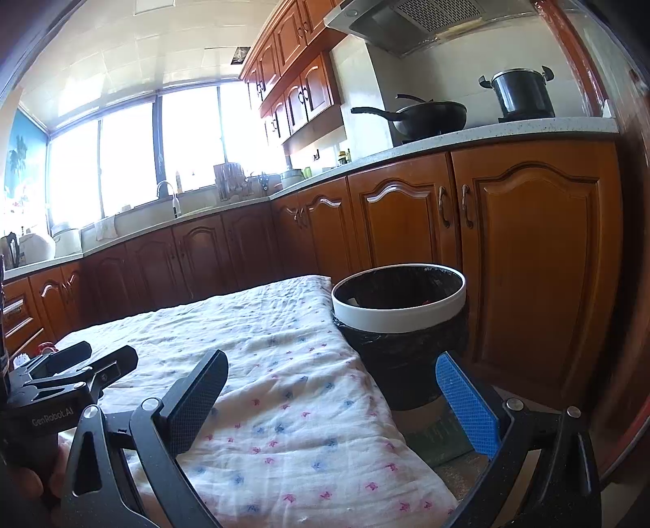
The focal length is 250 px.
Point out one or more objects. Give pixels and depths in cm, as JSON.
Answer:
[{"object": "long countertop", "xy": [508, 129], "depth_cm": 35.5}]

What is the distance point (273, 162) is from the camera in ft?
7.209

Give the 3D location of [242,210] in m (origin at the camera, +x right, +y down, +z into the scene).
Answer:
(-0.592, -0.456, 1.587)

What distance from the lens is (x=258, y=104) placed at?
1.786 metres

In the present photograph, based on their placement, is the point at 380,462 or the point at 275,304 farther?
the point at 275,304

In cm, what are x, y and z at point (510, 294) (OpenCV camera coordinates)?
(45.9, 4.1, 51.4)

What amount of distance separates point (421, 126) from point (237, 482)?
3.368ft

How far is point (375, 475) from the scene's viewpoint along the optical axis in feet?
0.398

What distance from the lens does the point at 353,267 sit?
1.075 meters

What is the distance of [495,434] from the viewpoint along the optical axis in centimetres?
5.3

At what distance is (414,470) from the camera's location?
12.4 cm

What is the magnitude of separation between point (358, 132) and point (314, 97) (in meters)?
0.471

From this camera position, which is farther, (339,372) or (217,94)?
(217,94)

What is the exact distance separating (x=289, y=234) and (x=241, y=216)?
0.381m

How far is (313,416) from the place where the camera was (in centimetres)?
18.2

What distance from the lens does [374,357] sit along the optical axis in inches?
11.50

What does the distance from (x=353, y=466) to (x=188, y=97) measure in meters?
2.832

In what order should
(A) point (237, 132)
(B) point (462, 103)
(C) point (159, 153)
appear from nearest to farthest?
(B) point (462, 103) → (C) point (159, 153) → (A) point (237, 132)
